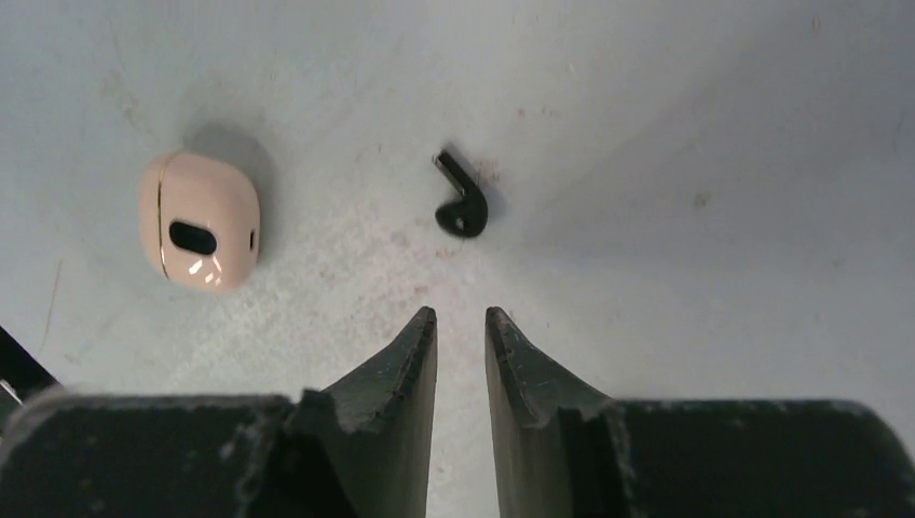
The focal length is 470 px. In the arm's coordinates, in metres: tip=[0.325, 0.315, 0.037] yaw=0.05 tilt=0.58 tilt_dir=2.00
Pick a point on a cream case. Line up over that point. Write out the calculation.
Cream case: pixel (199, 194)
Spot straight below the gripper: (478, 280)
Offset right in the picture ≈ -0.094 m
Offset up in the picture ≈ 0.035 m
Picture right, in the arm's axes = (cos(yaw), sin(yaw)) = (cos(0.05), sin(0.05)) = (0.999, 0.050)
Picture up, in the arm's axes = (-sin(yaw), cos(yaw)) = (-0.050, 0.999)
Move = offset right · picture right + offset up · picture up = -0.094 · (0.999, 0.050) + 0.035 · (-0.050, 0.999) = (-0.096, 0.030) m
Target = tip + move = (0.325, 0.315) + (-0.096, 0.030) = (0.229, 0.345) m
Distance to move = √((-0.096)² + 0.030²) = 0.101 m
Lined up before moving (within 0.02 m)? 0.101 ≥ 0.02, so no
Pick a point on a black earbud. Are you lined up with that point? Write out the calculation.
Black earbud: pixel (462, 216)
Spot straight below the gripper: (478, 280)
Offset right in the picture ≈ -0.004 m
Offset up in the picture ≈ 0.027 m
Picture right, in the arm's axes = (cos(yaw), sin(yaw)) = (cos(0.05), sin(0.05)) = (0.999, 0.050)
Picture up, in the arm's axes = (-sin(yaw), cos(yaw)) = (-0.050, 0.999)
Move = offset right · picture right + offset up · picture up = -0.004 · (0.999, 0.050) + 0.027 · (-0.050, 0.999) = (-0.005, 0.027) m
Target = tip + move = (0.325, 0.315) + (-0.005, 0.027) = (0.320, 0.342) m
Distance to move = √((-0.005)² + 0.027²) = 0.027 m
Lined up (within 0.02 m)? 0.027 ≥ 0.02, so no
